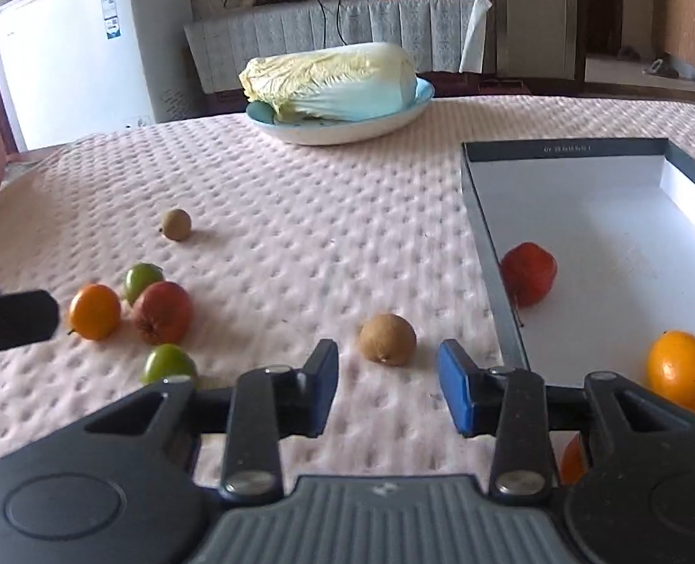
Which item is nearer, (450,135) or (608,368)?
(608,368)

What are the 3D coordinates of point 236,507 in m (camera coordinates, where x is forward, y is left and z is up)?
(0.056, 0.015, -0.031)

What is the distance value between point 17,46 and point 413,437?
2.269 meters

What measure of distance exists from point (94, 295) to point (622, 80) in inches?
109.93

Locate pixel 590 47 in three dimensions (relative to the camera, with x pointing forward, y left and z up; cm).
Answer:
(270.9, -176.9, 169.8)

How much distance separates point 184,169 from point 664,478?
1.526 feet

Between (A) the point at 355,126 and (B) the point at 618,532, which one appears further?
(A) the point at 355,126

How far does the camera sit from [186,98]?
1861 mm

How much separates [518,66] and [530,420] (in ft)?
7.256

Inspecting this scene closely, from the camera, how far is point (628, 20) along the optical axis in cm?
252.5

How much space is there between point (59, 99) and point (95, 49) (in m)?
0.327

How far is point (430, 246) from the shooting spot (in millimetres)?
286

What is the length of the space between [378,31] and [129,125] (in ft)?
3.568

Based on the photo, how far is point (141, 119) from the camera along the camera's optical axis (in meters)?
1.679

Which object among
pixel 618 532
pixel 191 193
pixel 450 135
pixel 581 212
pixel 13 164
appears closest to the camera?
pixel 618 532

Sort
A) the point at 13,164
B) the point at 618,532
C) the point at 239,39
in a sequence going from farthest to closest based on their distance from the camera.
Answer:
1. the point at 239,39
2. the point at 13,164
3. the point at 618,532

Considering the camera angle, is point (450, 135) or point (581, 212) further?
point (450, 135)

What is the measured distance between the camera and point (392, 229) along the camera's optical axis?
1.007 feet

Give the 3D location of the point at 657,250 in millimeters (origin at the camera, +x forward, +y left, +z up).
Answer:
(242, -194, 16)

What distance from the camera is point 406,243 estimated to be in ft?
0.956

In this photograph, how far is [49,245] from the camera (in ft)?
1.148

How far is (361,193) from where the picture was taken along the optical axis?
352 millimetres

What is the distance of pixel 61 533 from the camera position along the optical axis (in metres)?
0.043
